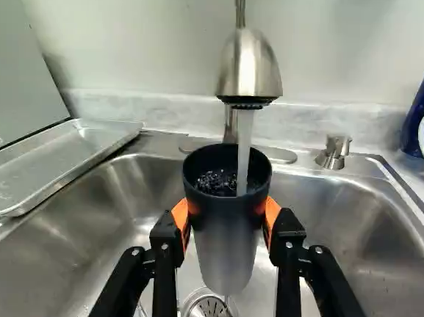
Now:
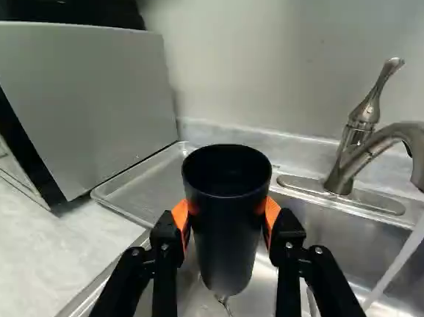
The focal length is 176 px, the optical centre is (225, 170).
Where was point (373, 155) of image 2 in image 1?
hidden
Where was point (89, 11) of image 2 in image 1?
out of view
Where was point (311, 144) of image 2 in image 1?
[212, 104]
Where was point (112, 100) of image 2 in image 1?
out of view
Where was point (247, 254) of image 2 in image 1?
moved
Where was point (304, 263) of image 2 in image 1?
on the gripper
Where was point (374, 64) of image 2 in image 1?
[251, 5]
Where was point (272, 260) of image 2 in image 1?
on the gripper
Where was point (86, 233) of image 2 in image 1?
out of view
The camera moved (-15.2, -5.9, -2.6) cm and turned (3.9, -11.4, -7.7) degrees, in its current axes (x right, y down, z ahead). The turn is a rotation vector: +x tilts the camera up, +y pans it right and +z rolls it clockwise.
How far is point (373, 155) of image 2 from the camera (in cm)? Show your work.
Same point in image 1: hidden, so can't triangulate
Depth by eye ≈ 27.6 cm
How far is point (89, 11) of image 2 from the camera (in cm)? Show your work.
Same point in image 1: out of view, so can't triangulate
Depth by eye ≈ 32.0 cm
